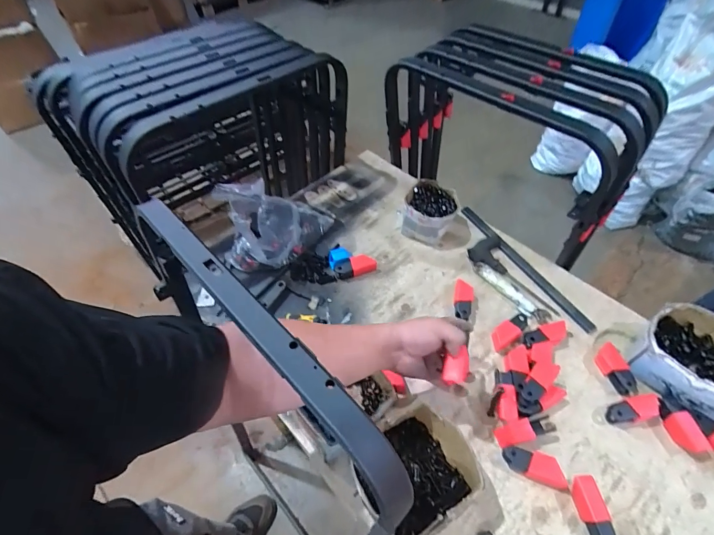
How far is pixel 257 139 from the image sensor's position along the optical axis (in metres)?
1.830

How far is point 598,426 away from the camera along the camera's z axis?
0.597 metres

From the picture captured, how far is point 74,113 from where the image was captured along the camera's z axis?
2.617ft

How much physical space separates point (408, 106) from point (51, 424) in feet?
2.817

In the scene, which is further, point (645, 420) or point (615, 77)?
point (615, 77)

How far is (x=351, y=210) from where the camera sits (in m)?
0.893

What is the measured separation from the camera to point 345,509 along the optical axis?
1.133 m

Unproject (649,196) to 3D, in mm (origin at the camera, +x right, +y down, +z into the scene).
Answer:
(1514, -366, 1928)

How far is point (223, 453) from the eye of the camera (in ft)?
4.186

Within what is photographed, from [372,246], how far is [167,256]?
1.394ft

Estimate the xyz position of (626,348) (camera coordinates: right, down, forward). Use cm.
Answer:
(48.8, 14.7, 67.6)

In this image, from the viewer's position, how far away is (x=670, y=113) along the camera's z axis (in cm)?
171.1

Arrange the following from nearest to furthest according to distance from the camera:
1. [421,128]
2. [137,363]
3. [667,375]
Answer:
1. [137,363]
2. [667,375]
3. [421,128]

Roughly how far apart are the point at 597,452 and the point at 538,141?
2096 millimetres

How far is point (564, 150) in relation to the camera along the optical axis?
7.020ft

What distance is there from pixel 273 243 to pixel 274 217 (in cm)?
9.9

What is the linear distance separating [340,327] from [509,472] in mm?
340

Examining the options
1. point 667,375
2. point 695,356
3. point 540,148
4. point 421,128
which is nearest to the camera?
point 667,375

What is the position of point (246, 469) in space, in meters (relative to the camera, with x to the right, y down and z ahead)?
(-0.366, 0.673, 1.241)

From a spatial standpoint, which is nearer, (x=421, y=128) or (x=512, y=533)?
(x=512, y=533)

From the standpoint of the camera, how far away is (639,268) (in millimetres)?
1816

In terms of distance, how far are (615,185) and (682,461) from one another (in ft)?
1.522
